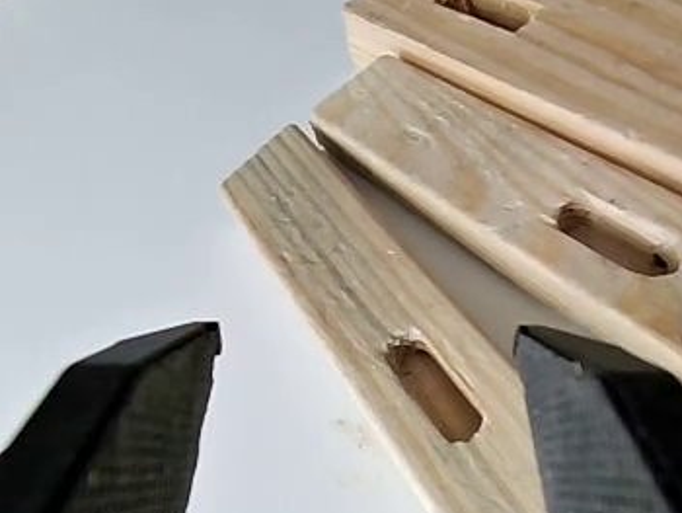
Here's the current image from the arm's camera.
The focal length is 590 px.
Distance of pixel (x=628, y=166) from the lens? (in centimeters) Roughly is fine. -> 15 centimeters.
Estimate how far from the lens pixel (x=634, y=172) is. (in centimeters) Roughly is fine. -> 15 centimeters.
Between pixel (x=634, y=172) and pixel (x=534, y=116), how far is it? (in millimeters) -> 34 millimeters.
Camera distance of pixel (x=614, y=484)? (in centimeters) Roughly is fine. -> 6 centimeters.
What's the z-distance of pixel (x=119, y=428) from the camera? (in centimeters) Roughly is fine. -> 7 centimeters.
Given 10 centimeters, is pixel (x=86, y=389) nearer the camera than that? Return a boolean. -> True
